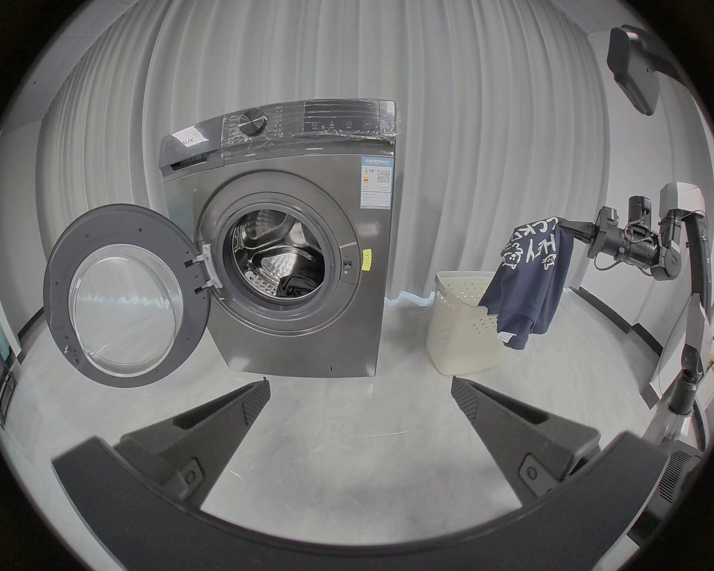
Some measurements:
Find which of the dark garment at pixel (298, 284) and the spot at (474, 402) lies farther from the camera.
My answer is the dark garment at pixel (298, 284).
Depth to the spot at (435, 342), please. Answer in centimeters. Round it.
About 72 centimeters.
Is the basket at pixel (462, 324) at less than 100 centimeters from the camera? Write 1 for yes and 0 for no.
1
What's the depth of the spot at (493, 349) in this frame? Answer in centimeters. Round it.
I'd estimate 62 centimeters.
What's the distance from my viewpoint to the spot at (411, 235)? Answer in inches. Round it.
I'd say 42 inches.
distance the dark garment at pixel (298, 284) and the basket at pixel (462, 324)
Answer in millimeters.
It comes to 548 millimeters.
